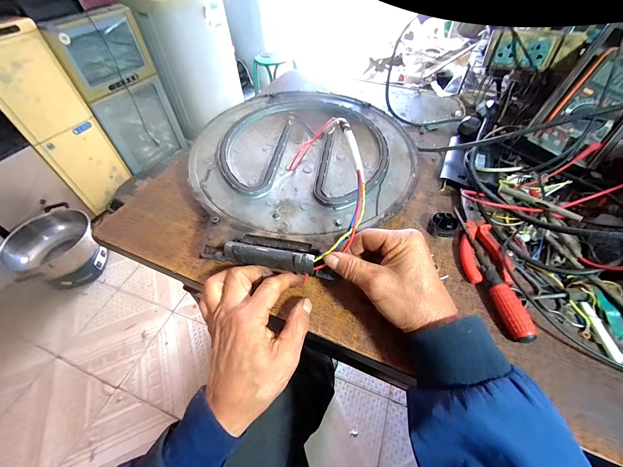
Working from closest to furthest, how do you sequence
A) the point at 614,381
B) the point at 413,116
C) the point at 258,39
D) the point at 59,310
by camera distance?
the point at 614,381 → the point at 413,116 → the point at 59,310 → the point at 258,39

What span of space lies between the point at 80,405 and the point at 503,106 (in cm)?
151.2

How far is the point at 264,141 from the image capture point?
1.414 feet

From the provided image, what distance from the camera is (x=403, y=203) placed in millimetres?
351

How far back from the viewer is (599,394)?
24.6 cm

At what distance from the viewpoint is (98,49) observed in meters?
1.352

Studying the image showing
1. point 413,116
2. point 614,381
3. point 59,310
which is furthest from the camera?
point 59,310

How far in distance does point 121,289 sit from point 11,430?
20.98 inches

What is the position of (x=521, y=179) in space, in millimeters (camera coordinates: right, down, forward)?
(327, -84, 425)

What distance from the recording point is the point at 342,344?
0.275 metres

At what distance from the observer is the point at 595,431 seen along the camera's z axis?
23.0cm

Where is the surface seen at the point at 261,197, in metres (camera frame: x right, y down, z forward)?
(-0.065, -0.048, 0.357)

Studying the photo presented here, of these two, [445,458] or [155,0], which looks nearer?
[445,458]

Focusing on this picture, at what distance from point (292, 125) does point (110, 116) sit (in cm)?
172.6

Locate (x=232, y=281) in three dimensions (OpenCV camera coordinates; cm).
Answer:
(-8.0, 4.9, 27.9)

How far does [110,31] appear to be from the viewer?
4.436 feet

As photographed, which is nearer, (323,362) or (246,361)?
(246,361)

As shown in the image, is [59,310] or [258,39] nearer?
[59,310]

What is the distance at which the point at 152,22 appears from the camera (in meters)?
1.413

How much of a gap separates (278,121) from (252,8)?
218.7 cm

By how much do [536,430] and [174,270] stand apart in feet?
1.142

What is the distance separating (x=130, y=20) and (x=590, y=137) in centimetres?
191.1

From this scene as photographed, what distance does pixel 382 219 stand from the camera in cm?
33.6
